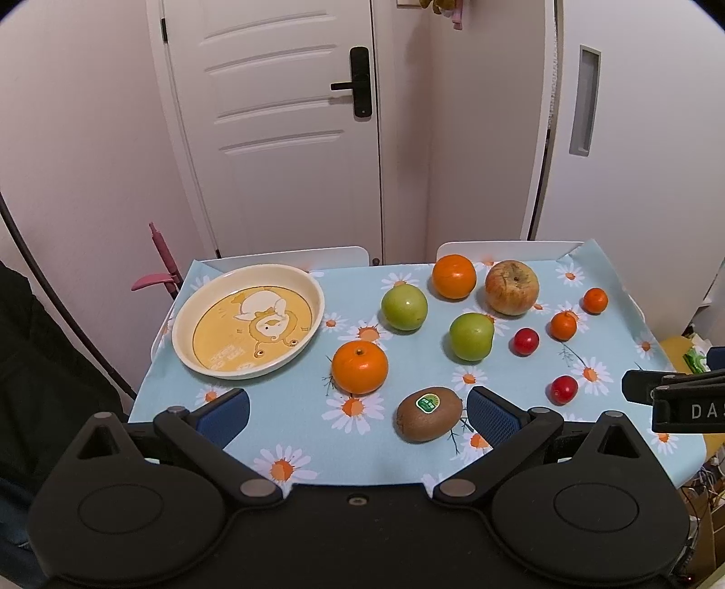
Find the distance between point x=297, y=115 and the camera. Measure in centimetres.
Looks like 108.6 cm.
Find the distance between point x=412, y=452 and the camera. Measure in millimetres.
297 mm or so.
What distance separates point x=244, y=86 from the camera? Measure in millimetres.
Depth: 987 mm.
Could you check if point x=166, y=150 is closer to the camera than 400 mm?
No.
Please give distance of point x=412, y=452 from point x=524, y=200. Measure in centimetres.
approx 46.8 cm
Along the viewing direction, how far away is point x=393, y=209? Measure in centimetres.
I'd say 137.5 cm.
